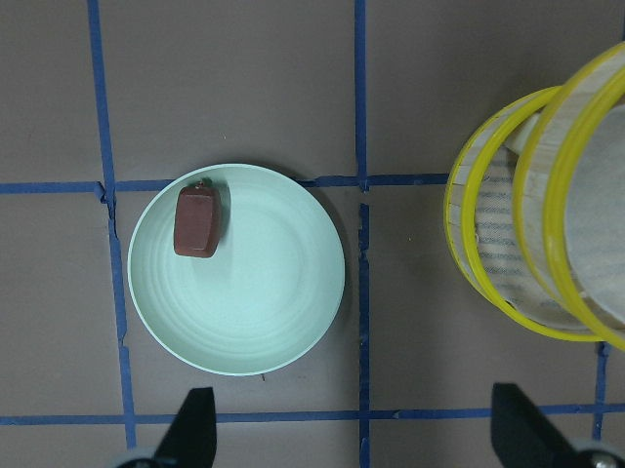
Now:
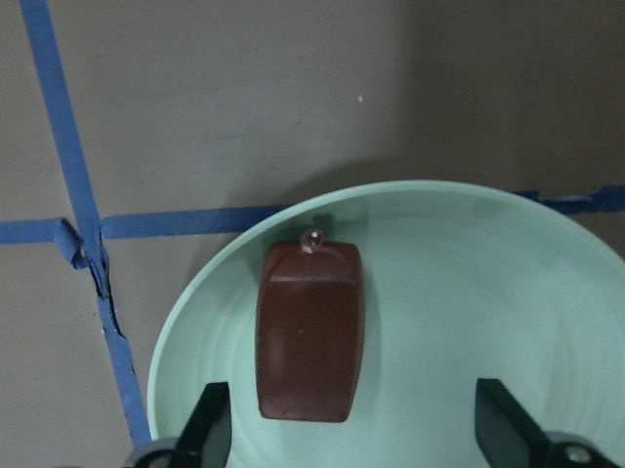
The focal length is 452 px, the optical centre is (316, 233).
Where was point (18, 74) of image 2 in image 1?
[90, 121]
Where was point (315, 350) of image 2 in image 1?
[196, 222]
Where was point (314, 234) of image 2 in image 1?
[201, 184]
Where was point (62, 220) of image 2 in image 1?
[98, 182]
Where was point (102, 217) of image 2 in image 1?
[116, 182]
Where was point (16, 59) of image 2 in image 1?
[90, 115]
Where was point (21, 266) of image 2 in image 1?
[76, 203]
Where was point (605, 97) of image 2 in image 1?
[316, 141]
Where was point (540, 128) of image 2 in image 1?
[293, 151]
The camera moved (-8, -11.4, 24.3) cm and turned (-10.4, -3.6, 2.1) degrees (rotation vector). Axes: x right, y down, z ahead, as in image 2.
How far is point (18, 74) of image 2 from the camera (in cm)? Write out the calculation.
In image 1: (90, 121)
Lens distortion: small
Corrected for the turn = (90, 121) rotated by (10.4, 3.6, -2.1) degrees = (106, 42)
Disparity in x = 106 − 18 = 88 px
Pixels from centre = 106 − 316 = -210 px
Depth = (focal length × move right − pixels from centre × move ahead) / disparity = (452 × (-8) − (-210) × 24.3) / 88 = (-3616 − (-5103)) / 88 = 1487 / 88 = 16.9 cm
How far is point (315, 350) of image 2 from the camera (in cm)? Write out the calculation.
In image 1: (196, 222)
Lens distortion: small
Corrected for the turn = (196, 222) rotated by (10.4, 3.6, -2.1) degrees = (222, 143)
Disparity in y = 143 − 350 = -207 px
Pixels from centre = 143 − 233 = -90 px
Depth = (focal length × move down − pixels from centre × move ahead) / disparity = (452 × (-11.4) − (-90) × 24.3) / (-207) = (-5152.8 − (-2187)) / (-207) = -2965.8 / (-207) = 14.3 cm
